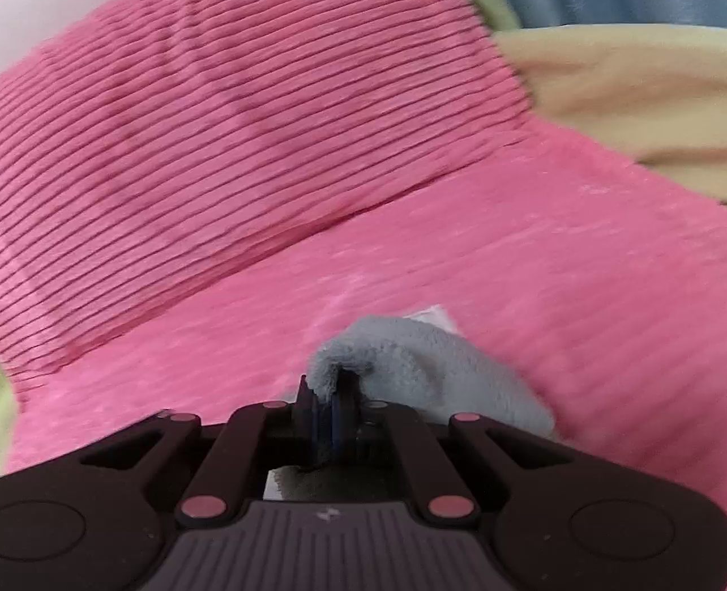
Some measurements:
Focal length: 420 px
Looking at this photo, would you say the point at (212,94) is nearer to the camera than the point at (189,397)? Return a boolean. Answer: False
Distance of the point at (512,84) from the lens (inches)? Number only. Answer: 20.4
What's the camera's distance to the point at (611,94) (inches)? Number only. Answer: 14.5
The point at (679,245) vs the point at (483,175): is the first one nearer the camera? Return a boolean. Answer: True
Say how far the point at (512,84) is from the point at (456,15). I need it in inches. Number only. Answer: 5.0
How far is the point at (456,15) from where the picture was taken (inches)? Number only. Answer: 19.3
Please compute the straight-line distance between the point at (189,397) and the point at (483,175). I need it in inches. Number only. Answer: 16.2
